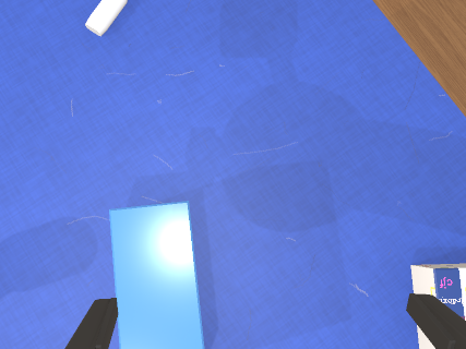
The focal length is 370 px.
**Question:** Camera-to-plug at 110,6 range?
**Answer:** 9.6in

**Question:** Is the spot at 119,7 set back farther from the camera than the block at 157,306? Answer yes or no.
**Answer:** Yes

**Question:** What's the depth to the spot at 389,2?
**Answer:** 47.7in

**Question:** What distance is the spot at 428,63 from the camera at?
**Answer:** 47.1in

